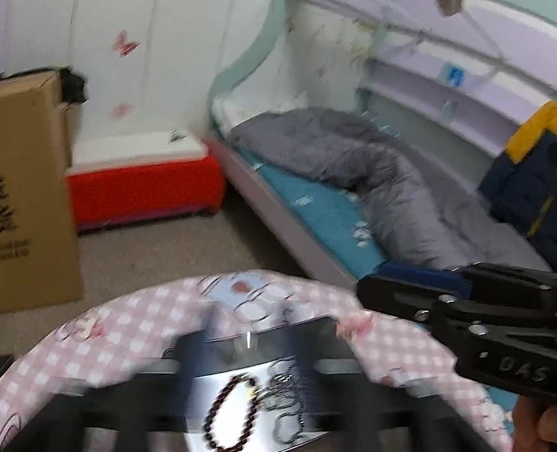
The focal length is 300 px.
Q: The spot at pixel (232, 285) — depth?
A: 13.1 in
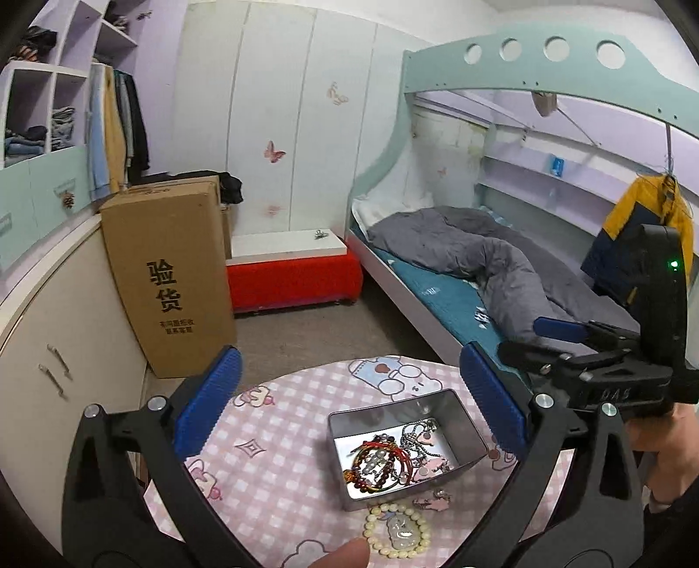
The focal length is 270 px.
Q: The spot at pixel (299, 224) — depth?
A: 65.4 in
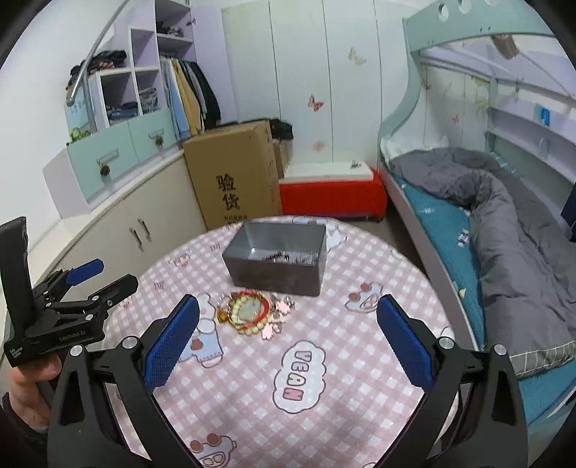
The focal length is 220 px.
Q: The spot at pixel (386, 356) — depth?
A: 8.8 in
